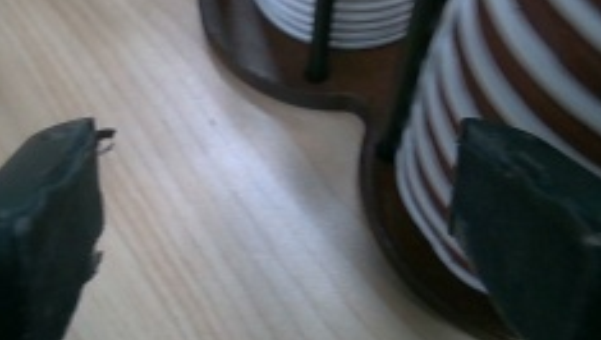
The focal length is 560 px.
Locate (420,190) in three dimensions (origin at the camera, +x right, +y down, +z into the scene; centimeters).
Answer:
(3.2, 0.5, 15.8)

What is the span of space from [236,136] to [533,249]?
134mm

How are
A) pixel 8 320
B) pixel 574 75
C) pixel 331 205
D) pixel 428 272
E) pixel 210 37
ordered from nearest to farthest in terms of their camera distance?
1. pixel 8 320
2. pixel 574 75
3. pixel 428 272
4. pixel 331 205
5. pixel 210 37

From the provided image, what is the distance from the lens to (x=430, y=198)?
0.152m

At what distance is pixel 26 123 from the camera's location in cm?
20.0

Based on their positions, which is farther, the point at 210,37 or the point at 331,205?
the point at 210,37

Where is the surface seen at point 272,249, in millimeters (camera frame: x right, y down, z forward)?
(-10, 25, 182)

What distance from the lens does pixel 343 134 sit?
20.2cm

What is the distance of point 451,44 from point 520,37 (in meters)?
0.028

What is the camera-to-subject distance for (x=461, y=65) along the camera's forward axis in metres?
0.118

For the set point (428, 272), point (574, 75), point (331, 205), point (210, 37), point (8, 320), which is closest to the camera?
point (8, 320)

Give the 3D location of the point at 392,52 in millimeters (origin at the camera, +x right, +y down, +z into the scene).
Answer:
(33, -43, 205)

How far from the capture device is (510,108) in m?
0.093

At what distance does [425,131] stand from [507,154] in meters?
0.058

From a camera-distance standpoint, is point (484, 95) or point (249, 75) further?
point (249, 75)

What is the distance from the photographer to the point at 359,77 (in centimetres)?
19.9

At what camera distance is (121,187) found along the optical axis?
0.190 metres

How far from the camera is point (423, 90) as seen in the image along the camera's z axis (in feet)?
0.472

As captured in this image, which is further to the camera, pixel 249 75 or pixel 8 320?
pixel 249 75

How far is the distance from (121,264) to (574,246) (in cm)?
14.1

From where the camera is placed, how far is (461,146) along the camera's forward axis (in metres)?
0.095

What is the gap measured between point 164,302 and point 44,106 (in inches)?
3.61

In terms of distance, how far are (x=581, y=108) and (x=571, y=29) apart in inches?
0.53
